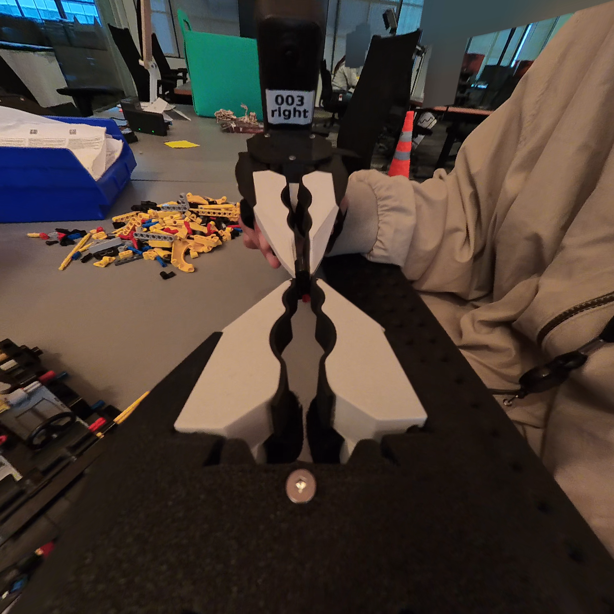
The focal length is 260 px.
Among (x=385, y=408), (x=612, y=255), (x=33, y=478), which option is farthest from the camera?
(x=612, y=255)

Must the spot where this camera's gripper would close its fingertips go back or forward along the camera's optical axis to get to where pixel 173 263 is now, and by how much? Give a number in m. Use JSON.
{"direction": "forward", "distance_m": 0.168}

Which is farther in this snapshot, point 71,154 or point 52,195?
point 52,195

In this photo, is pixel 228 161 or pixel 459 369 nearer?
pixel 459 369

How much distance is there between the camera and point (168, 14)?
4.89 meters

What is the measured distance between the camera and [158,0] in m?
4.86

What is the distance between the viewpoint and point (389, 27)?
170.35 inches

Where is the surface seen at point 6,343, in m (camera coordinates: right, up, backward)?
(-0.240, -0.029, -0.206)

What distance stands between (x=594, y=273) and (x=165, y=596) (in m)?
0.30

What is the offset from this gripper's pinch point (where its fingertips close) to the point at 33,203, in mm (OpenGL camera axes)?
(-389, 133, -213)

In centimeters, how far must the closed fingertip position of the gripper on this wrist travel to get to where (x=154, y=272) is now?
25.6

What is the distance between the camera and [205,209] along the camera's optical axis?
40.5 cm

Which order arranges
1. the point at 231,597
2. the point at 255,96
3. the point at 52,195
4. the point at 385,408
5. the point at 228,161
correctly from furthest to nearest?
the point at 255,96
the point at 228,161
the point at 52,195
the point at 385,408
the point at 231,597

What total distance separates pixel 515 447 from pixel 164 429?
0.737ft

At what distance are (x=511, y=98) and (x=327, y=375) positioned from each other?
14.10 inches

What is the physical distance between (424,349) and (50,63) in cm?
589.4

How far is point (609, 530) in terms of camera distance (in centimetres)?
15.6

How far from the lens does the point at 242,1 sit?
4.35 metres

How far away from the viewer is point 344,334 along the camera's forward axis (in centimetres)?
9.5

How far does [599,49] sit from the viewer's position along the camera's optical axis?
194mm

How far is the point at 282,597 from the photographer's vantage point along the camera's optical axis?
1.48 inches

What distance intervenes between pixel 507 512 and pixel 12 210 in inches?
23.02

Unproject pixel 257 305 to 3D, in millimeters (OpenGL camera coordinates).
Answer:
(-21, 1, -110)

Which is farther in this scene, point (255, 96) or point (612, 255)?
point (255, 96)

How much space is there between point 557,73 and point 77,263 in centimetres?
53.1

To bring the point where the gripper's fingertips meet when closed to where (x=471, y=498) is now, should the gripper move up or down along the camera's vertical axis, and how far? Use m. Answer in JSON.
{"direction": "down", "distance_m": 0.053}

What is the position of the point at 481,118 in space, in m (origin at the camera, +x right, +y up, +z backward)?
(1.782, 1.926, -2.627)
